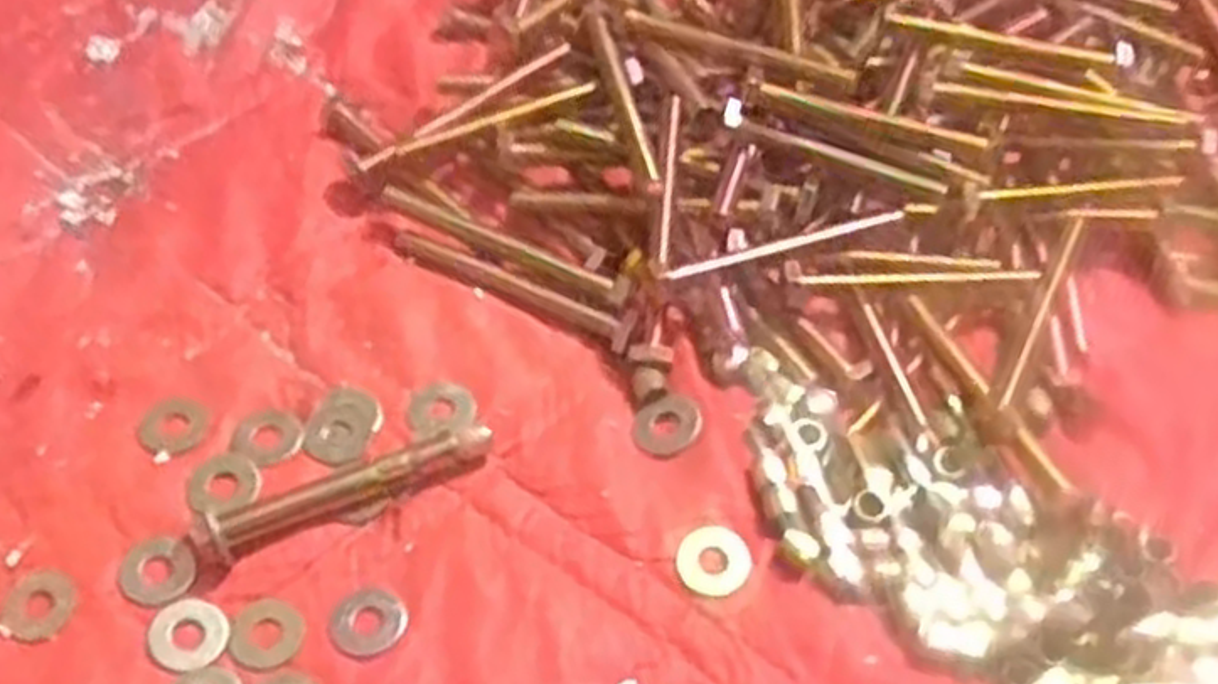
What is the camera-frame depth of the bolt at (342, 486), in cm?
41.4
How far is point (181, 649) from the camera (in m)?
0.386
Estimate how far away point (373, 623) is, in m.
0.389
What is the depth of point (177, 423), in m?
0.425
